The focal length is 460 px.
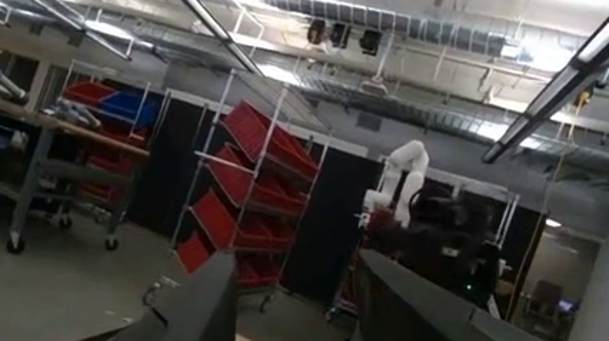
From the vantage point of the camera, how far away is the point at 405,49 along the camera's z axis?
13.315 ft

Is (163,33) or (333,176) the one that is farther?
(163,33)

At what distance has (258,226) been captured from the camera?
10.773 feet

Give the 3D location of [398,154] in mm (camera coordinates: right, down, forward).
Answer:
(541, -89, 2793)

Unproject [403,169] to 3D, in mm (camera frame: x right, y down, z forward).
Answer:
(567, -5, 2754)

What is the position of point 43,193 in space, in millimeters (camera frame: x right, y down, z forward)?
(-2025, 174, 3399)

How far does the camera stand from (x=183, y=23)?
4716 mm

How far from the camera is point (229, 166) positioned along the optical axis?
3.03 metres

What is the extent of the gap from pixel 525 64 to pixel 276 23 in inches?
82.91

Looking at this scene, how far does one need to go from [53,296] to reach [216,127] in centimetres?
151.9

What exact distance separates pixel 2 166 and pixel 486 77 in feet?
12.68

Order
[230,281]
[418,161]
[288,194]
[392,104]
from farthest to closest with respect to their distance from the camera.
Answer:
1. [392,104]
2. [288,194]
3. [418,161]
4. [230,281]

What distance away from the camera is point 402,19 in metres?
3.39

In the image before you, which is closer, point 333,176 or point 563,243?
point 333,176

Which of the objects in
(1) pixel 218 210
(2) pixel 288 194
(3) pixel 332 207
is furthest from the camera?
(3) pixel 332 207

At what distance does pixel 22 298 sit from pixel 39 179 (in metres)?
1.14

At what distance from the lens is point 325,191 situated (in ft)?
13.37

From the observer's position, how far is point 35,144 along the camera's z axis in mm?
3344

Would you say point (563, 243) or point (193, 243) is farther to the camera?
point (563, 243)

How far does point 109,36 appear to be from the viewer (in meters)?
5.17

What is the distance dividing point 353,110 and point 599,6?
220.2cm

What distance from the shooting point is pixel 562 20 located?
3216 mm

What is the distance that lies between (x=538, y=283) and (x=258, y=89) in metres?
3.20
